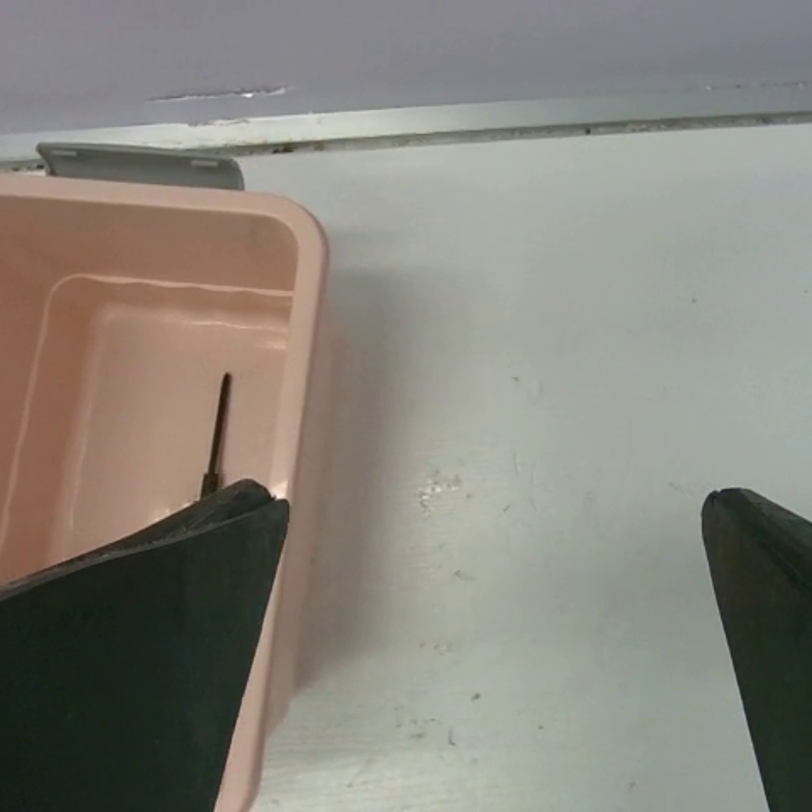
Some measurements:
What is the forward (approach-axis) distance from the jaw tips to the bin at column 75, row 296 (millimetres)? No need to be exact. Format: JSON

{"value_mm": 264}

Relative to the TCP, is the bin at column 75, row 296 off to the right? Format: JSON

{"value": false}

